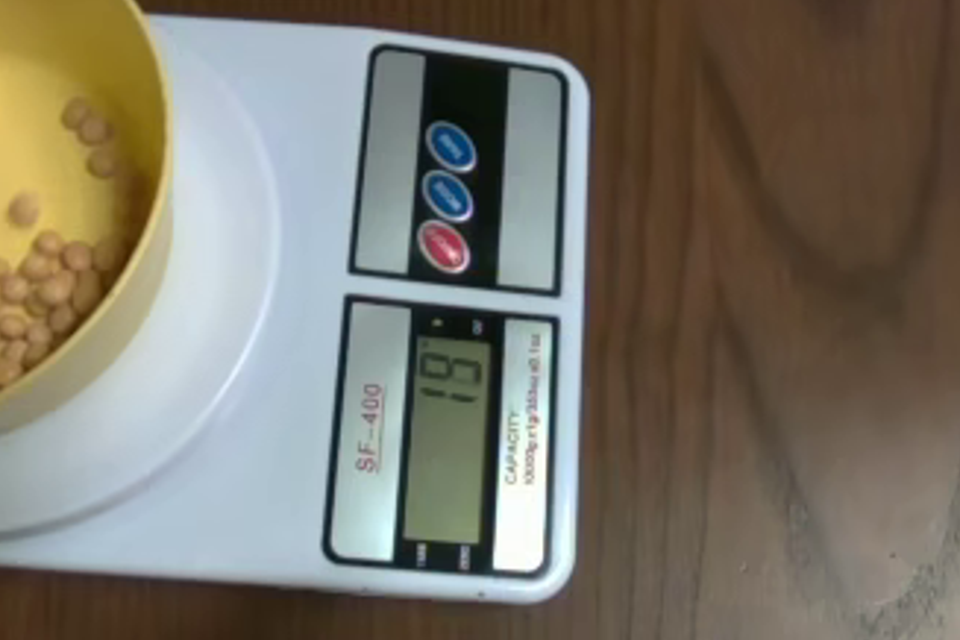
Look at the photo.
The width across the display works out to 2 cm.
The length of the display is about 5 cm.
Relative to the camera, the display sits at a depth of 24 cm.
